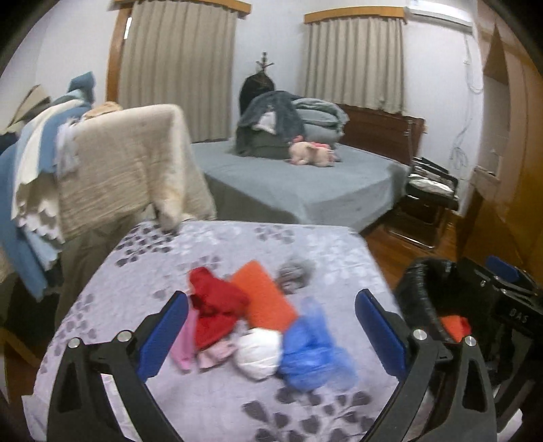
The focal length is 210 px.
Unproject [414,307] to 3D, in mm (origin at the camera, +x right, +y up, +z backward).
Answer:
(235, -124, -265)

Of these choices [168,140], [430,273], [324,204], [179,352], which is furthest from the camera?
[324,204]

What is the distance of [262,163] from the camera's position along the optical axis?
122.6cm

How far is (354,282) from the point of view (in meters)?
0.346

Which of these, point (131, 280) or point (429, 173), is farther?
point (429, 173)

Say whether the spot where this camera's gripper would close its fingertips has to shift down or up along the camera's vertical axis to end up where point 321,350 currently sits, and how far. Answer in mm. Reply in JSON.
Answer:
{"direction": "down", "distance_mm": 102}

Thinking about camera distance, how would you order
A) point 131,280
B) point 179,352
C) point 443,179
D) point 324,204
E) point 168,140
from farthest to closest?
point 443,179
point 324,204
point 168,140
point 131,280
point 179,352

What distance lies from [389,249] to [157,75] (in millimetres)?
2809

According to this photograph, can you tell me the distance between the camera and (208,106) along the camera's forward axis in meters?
2.195

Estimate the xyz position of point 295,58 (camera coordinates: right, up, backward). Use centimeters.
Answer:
(37.0, 269.7, -238.6)

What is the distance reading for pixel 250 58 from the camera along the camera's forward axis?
2.175m

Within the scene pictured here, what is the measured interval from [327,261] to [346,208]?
675 mm

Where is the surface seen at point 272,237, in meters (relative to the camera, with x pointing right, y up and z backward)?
(0.002, -0.013, -0.456)

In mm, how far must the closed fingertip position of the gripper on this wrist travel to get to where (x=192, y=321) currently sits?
132

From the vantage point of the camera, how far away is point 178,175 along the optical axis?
0.435 meters

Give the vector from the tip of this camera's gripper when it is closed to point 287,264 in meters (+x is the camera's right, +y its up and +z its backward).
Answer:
(0.026, -0.016, -0.193)

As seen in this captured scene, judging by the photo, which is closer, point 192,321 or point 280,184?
point 192,321

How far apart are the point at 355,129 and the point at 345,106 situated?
0.339 meters

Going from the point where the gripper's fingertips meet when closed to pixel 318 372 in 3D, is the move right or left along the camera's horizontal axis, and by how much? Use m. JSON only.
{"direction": "right", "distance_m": 0.050}

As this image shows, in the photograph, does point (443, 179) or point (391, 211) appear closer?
point (443, 179)

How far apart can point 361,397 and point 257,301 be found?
194 mm

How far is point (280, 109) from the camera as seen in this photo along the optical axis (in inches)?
51.18

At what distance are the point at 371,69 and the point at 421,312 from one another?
2702 mm

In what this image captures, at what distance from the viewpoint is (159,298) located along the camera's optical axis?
11.35 inches

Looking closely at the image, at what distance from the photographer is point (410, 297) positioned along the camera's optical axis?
28.9cm

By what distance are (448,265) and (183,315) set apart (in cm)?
53.9

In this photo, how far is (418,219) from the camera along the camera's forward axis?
172.2cm
